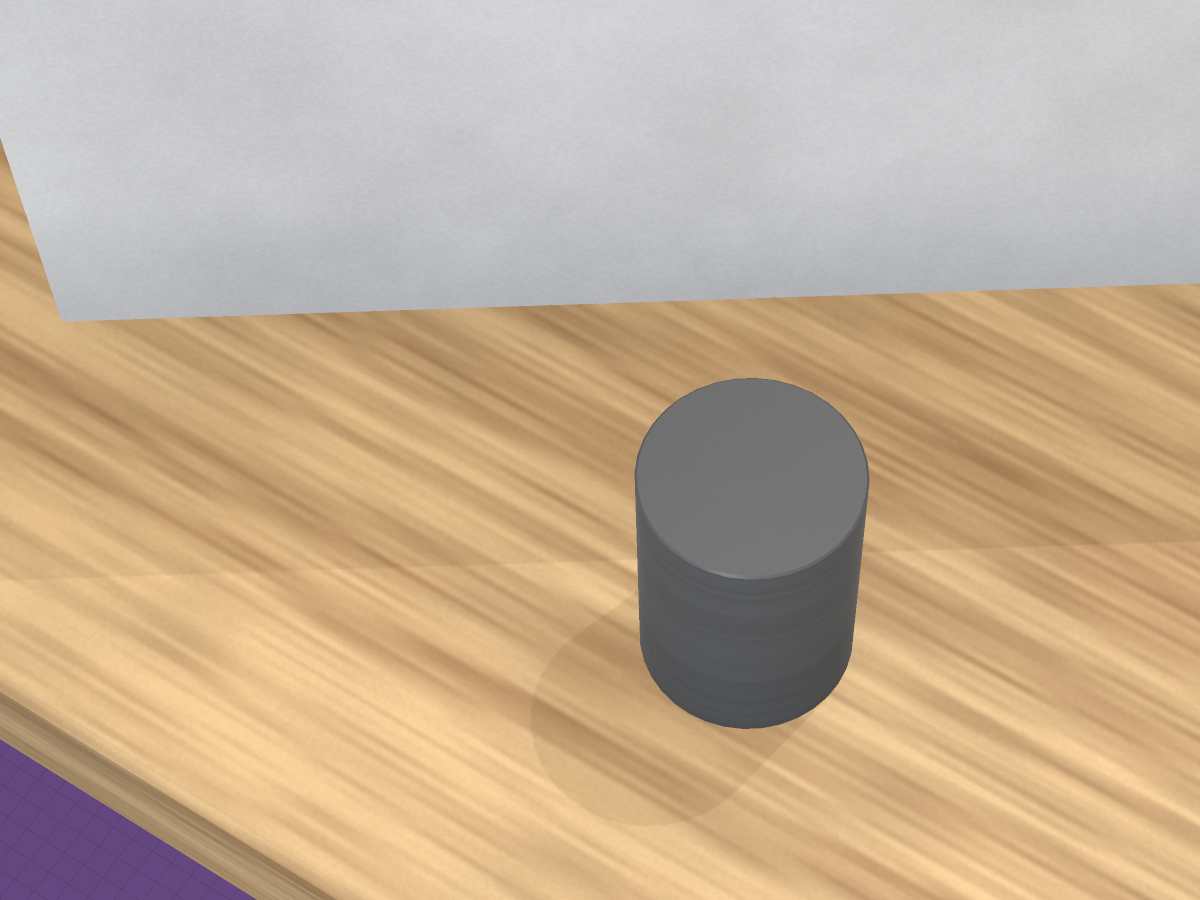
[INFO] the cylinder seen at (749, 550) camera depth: 17 inches.
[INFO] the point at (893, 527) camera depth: 19 inches.
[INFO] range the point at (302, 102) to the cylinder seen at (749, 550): 4 inches.
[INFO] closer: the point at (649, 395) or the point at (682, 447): The point at (682, 447).
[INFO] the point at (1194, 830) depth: 18 inches.
